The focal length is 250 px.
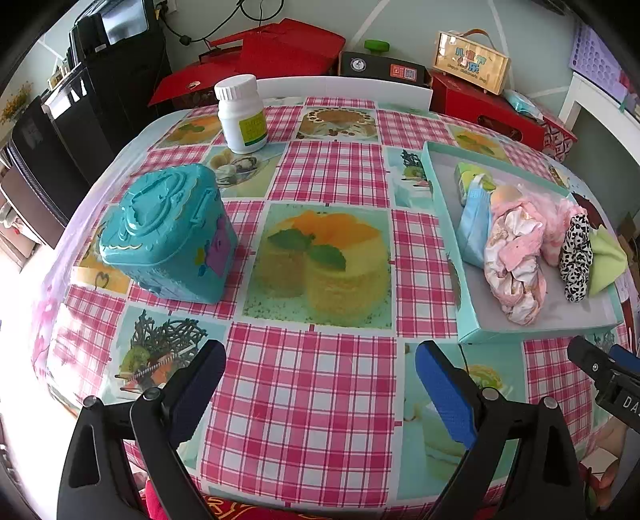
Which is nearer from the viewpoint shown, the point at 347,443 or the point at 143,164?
the point at 347,443

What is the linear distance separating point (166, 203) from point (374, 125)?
0.324 metres

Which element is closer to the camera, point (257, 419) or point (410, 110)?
point (257, 419)

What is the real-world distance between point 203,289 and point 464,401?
0.164 m

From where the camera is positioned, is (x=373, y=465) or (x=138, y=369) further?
(x=138, y=369)

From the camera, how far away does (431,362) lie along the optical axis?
0.303 ft

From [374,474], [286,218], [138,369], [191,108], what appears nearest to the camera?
[374,474]

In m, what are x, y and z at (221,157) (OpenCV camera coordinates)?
(-0.131, -0.159, 0.287)

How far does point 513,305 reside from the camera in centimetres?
15.1

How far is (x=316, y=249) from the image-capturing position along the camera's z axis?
206 millimetres

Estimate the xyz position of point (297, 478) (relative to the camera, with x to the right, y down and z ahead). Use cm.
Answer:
(-1.3, 12.9, 11.6)

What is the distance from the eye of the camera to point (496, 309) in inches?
6.60

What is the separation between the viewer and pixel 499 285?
5.90 inches

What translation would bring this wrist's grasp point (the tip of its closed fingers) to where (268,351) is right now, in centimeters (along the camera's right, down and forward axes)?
(-3.5, 1.9, 3.4)

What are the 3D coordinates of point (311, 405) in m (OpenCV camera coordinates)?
(-0.005, 0.085, 0.143)

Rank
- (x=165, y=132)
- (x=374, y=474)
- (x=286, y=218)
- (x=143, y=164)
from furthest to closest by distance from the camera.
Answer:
(x=165, y=132)
(x=143, y=164)
(x=286, y=218)
(x=374, y=474)

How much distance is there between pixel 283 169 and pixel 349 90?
0.302 m

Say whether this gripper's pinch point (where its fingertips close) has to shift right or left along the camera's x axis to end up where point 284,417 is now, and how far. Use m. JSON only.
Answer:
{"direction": "left", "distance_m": 0.022}

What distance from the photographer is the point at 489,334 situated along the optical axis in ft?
0.445

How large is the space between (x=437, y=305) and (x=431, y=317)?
0.041 feet

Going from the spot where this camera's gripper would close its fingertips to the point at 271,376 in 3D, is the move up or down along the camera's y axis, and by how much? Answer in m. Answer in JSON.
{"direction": "down", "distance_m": 0.034}

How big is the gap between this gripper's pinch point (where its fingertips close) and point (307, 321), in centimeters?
4.6

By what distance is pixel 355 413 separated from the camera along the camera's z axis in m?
0.140

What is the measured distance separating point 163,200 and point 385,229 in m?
0.179

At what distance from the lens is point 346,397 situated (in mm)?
145

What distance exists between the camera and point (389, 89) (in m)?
0.377

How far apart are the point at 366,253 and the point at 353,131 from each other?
0.702 feet
